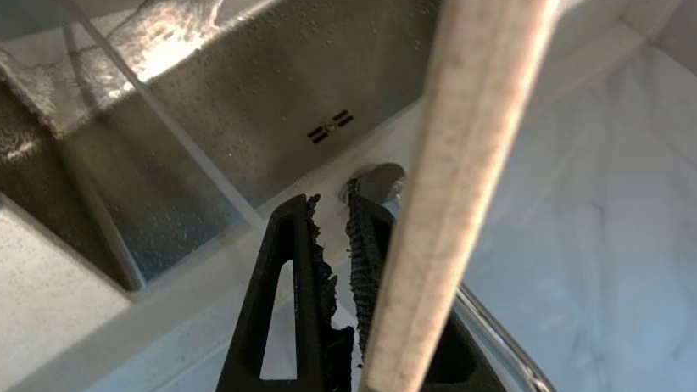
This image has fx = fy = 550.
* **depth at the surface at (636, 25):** 73.2 centimeters
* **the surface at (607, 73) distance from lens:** 72.8 centimeters
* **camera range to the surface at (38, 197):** 37.1 centimeters
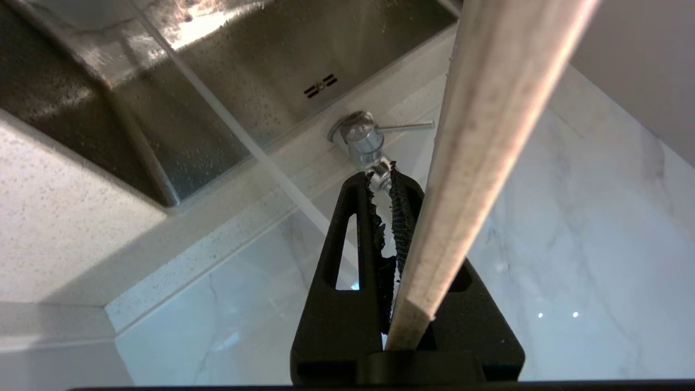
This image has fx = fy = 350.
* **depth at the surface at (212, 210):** 47.3 centimeters
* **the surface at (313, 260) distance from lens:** 51.8 centimeters
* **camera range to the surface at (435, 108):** 60.0 centimeters
